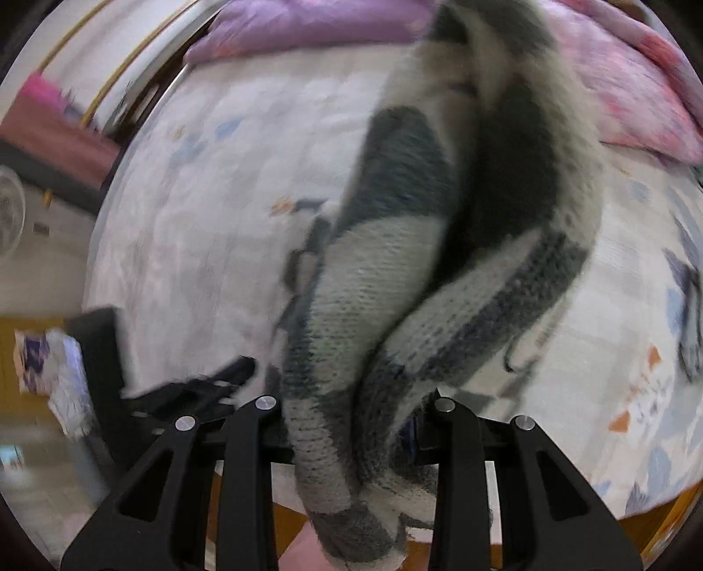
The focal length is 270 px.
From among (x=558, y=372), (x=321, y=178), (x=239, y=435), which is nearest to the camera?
(x=239, y=435)

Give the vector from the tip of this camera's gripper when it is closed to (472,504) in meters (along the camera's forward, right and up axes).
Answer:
(-0.089, 0.026, -0.012)

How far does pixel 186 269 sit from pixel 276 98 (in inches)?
14.98

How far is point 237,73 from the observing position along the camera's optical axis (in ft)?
1.545

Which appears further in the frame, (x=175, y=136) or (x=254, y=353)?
(x=175, y=136)

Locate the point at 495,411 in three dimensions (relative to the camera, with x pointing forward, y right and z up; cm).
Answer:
(27.3, 17.7, -15.4)

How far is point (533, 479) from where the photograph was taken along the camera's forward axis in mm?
44

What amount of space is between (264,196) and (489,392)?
41.8cm

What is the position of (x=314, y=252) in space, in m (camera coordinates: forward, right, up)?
(0.356, -0.048, 0.044)

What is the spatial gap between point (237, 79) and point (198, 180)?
313 mm

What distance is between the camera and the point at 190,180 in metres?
0.444

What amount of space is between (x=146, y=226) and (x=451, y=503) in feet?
2.111

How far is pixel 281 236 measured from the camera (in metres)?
0.370

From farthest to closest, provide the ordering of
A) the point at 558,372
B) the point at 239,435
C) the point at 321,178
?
1. the point at 321,178
2. the point at 558,372
3. the point at 239,435

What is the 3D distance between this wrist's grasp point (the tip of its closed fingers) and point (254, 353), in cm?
26.7

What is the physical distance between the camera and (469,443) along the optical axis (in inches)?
2.41

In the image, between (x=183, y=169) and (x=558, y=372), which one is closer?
(x=558, y=372)

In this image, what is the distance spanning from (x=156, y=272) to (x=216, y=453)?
1.633ft

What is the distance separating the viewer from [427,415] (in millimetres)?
78

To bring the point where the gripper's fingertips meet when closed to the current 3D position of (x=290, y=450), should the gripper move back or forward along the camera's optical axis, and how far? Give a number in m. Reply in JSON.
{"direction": "back", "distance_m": 0.062}

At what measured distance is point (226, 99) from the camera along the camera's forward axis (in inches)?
18.81

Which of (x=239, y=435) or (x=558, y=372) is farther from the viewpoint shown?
(x=558, y=372)

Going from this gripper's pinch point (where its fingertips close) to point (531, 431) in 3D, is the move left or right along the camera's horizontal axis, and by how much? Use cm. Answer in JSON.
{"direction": "right", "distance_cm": 5.5}

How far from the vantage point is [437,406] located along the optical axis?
79mm

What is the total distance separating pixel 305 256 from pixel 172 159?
1.466 ft

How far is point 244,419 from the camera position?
0.073 metres

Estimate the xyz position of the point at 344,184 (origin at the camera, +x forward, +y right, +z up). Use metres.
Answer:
(0.364, -0.010, 0.144)
